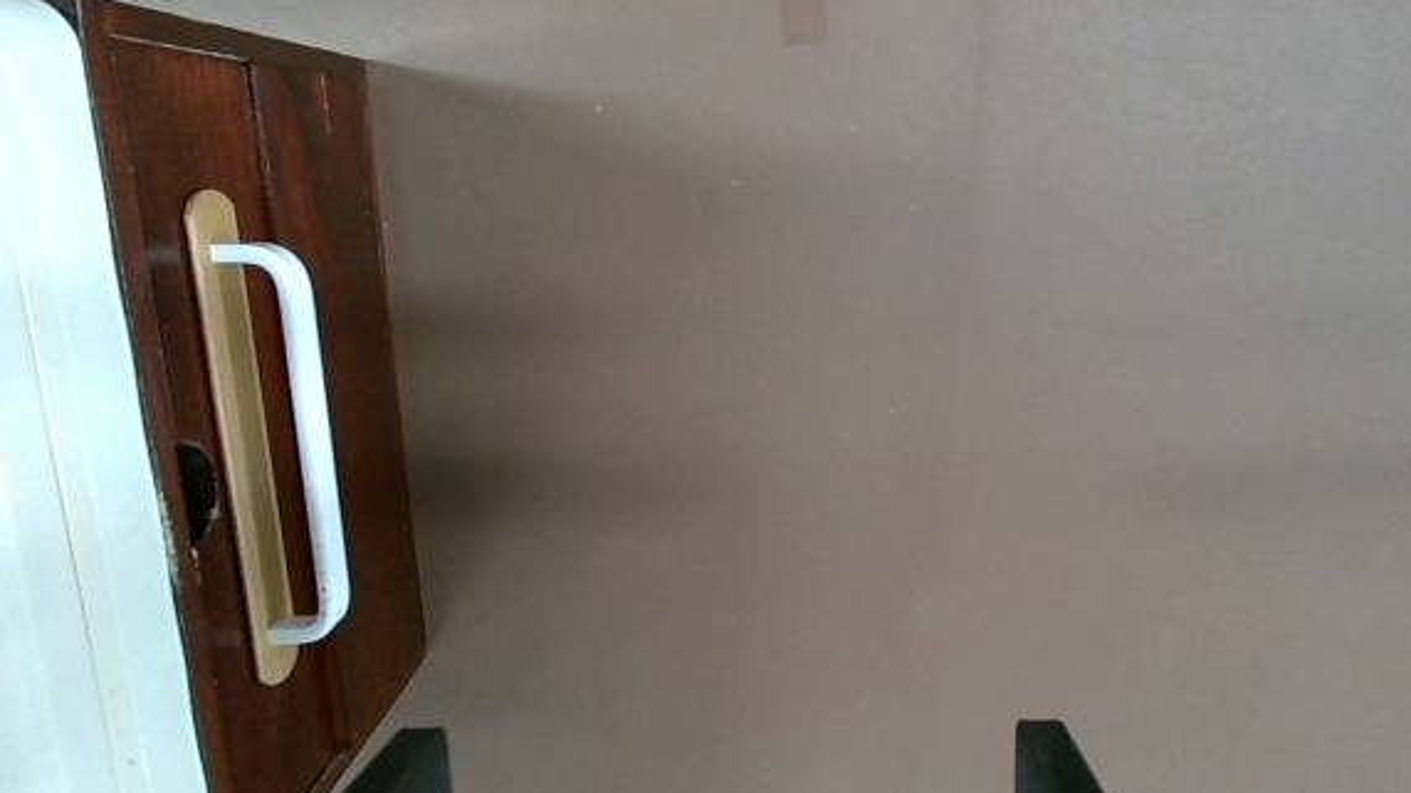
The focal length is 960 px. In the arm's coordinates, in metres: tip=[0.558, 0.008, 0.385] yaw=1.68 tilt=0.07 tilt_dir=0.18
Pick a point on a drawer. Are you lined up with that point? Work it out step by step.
Drawer: at (334, 226)
Going straight down, the gripper lands at: (767, 316)
Gap right in the picture ≈ -0.212 m
Gap up in the picture ≈ 0.058 m
Picture right, in the arm's axes = (cos(yaw), sin(yaw)) = (cos(1.68), sin(1.68)) = (-0.109, 0.994)
Picture up, in the arm's axes = (-sin(yaw), cos(yaw)) = (-0.994, -0.109)
Move = gap right × picture right + gap up × picture up = -0.212 × (-0.109, 0.994) + 0.058 × (-0.994, -0.109) = (-0.035, -0.217) m
Goal = tip + move = (0.558, 0.008) + (-0.035, -0.217) = (0.523, -0.209) m
Distance to move = √((-0.035)² + (-0.217)²) = 0.220 m
Lined up (within 0.02 m)? 0.220 ≥ 0.02, so no
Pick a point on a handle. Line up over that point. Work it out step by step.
Handle: at (312, 428)
Going straight down, the gripper lands at: (767, 316)
Gap right in the picture ≈ -0.191 m
Gap up in the picture ≈ -0.021 m
Picture right, in the arm's axes = (cos(yaw), sin(yaw)) = (cos(1.68), sin(1.68)) = (-0.109, 0.994)
Picture up, in the arm's axes = (-sin(yaw), cos(yaw)) = (-0.994, -0.109)
Move = gap right × picture right + gap up × picture up = -0.191 × (-0.109, 0.994) + (-0.021) × (-0.994, -0.109) = (0.042, -0.188) m
Goal = tip + move = (0.558, 0.008) + (0.042, -0.188) = (0.600, -0.180) m
Distance to move = √(0.042² + (-0.188)²) = 0.193 m
Already lined up (within 0.02 m)? 0.193 ≥ 0.02, so no
